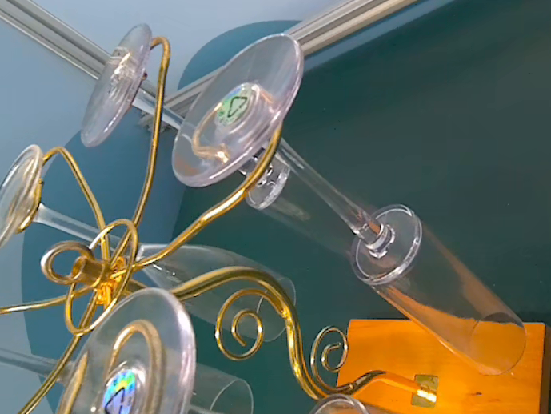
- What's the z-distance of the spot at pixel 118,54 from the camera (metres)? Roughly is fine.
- 0.34 metres
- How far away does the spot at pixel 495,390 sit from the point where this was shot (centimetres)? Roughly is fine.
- 40 centimetres
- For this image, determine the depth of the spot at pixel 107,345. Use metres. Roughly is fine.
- 0.20 metres
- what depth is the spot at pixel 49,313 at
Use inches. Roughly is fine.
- 35 inches
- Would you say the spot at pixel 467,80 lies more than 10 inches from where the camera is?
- Yes
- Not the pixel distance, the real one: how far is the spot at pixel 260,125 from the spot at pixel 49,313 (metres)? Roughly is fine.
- 0.79 metres
